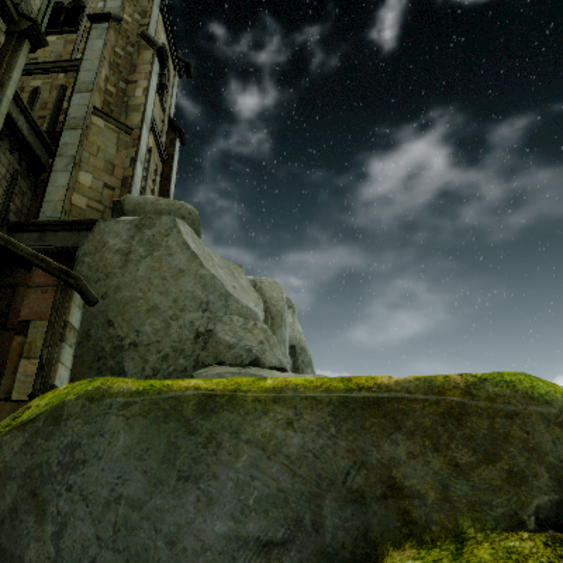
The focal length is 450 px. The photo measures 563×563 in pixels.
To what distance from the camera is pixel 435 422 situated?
2.18 m

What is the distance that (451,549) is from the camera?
178cm

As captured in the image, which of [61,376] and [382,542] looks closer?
[382,542]

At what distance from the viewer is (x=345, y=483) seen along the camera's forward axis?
2073mm

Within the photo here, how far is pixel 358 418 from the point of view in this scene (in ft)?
7.40

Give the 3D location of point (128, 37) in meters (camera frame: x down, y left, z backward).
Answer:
(-9.52, 6.04, -17.17)

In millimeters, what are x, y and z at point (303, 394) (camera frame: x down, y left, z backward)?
(596, -98, -2384)

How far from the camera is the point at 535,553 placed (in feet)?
5.59

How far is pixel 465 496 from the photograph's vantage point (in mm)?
1959

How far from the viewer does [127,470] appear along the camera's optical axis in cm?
226

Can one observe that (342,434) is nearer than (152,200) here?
Yes

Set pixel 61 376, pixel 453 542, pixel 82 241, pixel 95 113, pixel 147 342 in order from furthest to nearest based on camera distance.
1. pixel 95 113
2. pixel 82 241
3. pixel 147 342
4. pixel 61 376
5. pixel 453 542

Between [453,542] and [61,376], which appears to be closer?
[453,542]

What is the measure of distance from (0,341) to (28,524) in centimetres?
948

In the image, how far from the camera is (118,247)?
1027 centimetres

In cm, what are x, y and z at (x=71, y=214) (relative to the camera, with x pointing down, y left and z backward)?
(-193, 609, -1227)

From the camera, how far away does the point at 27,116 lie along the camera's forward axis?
1209 centimetres

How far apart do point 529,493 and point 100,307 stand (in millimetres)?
9114

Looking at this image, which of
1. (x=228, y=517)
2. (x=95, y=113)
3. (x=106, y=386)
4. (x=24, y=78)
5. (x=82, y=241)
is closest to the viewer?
(x=228, y=517)

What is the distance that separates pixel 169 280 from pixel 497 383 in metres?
8.30

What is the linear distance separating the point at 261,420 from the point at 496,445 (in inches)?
41.4

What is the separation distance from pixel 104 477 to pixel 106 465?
0.21 feet

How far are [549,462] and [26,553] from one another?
2.46 metres
